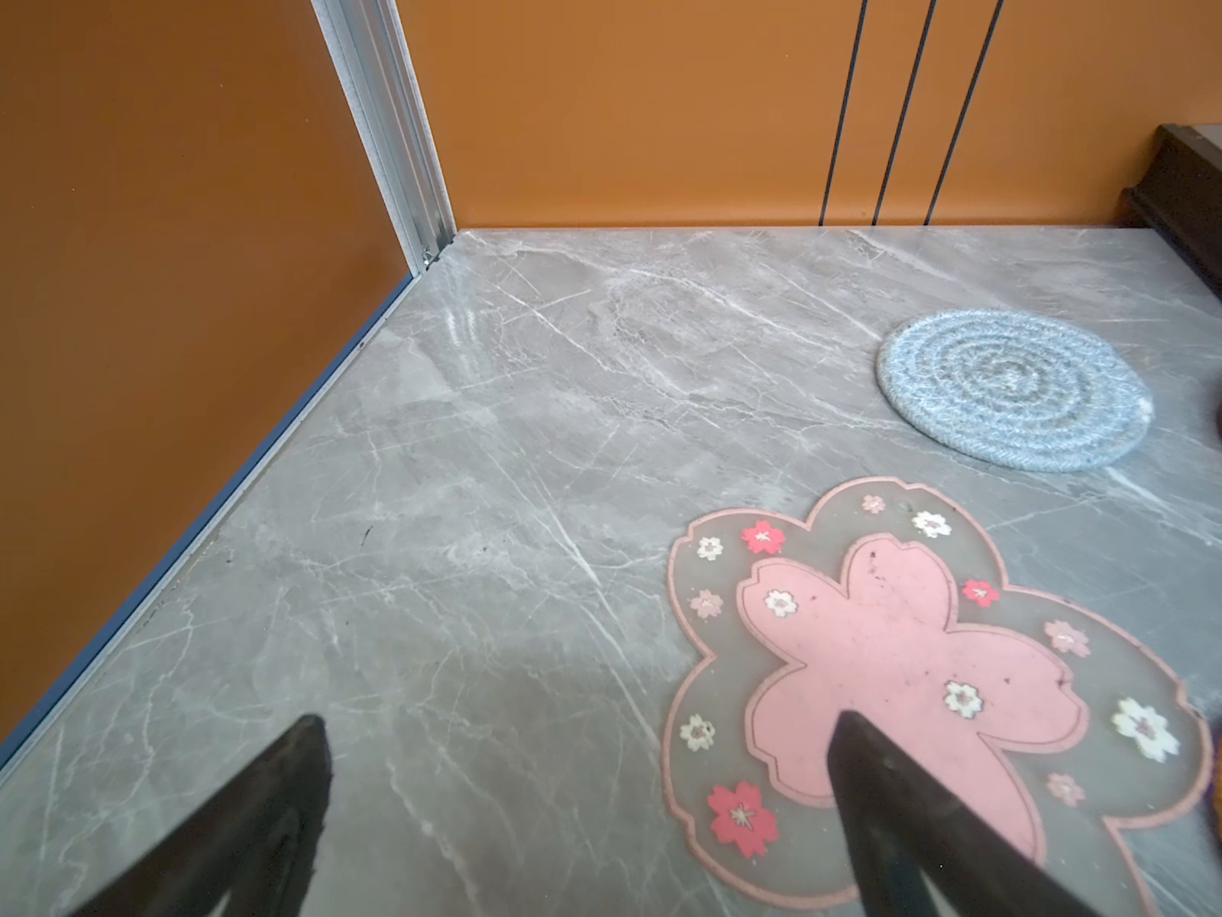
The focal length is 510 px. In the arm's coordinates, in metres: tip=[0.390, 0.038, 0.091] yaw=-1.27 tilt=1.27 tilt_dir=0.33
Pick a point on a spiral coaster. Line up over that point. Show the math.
Spiral coaster: at (1013, 387)
Going straight down, the gripper lands at: (604, 847)
Gap right in the image ≈ 0.195 m
Gap up in the image ≈ 0.153 m
Image right, in the arm's axes = (cos(yaw), sin(yaw)) = (cos(-1.27), sin(-1.27)) = (0.296, -0.955)
Image up, in the arm's axes = (-sin(yaw), cos(yaw)) = (0.955, 0.296)
Move = gap right * image right + gap up * image up = 0.195 * (0.296, -0.955) + 0.153 * (0.955, 0.296) = (0.204, -0.141) m
Goal = tip + move = (0.390, 0.038) + (0.204, -0.141) = (0.594, -0.103) m
Distance to move = sqrt(0.204^2 + (-0.141)^2) = 0.248 m
Lined up before the move (within 0.02 m)? 0.248 >= 0.02, so no
